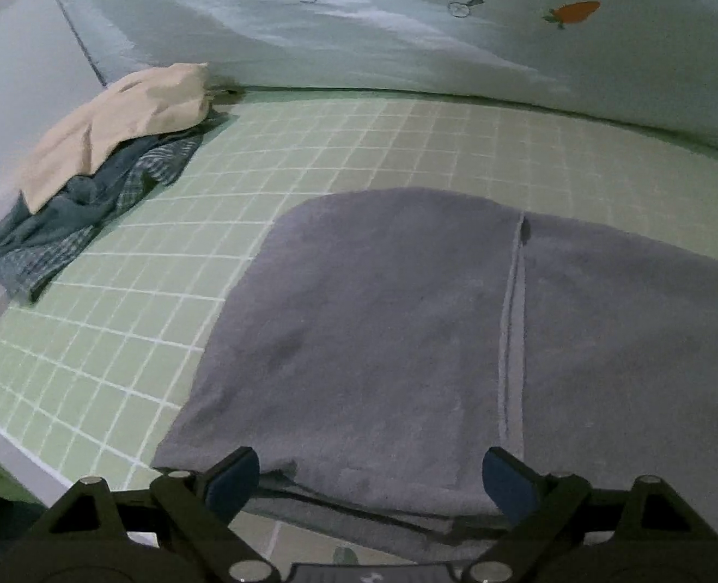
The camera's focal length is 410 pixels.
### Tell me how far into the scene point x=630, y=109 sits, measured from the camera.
It's about 41.8cm away.

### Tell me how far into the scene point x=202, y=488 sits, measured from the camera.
It's about 8.5cm away.

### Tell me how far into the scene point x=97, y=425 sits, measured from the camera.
It's about 24.5cm away.

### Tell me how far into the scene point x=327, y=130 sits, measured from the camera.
It's about 48.0cm away.

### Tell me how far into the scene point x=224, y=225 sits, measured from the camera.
It's about 37.6cm away.

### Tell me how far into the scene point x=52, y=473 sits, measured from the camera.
It's about 22.1cm away.

